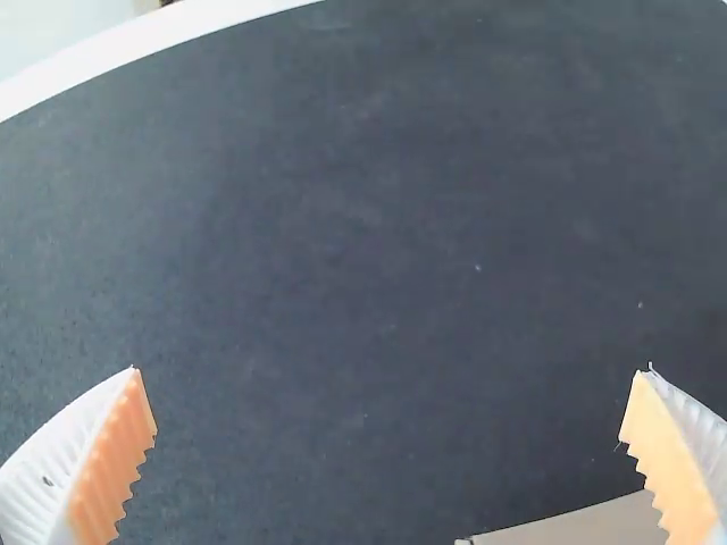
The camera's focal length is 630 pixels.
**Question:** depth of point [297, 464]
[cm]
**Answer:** about 37.2 centimeters

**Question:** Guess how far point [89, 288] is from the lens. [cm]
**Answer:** about 47.2 centimeters

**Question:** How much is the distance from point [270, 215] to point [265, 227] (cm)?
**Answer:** about 1.3 centimeters

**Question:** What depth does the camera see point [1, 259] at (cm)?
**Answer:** about 50.9 centimeters

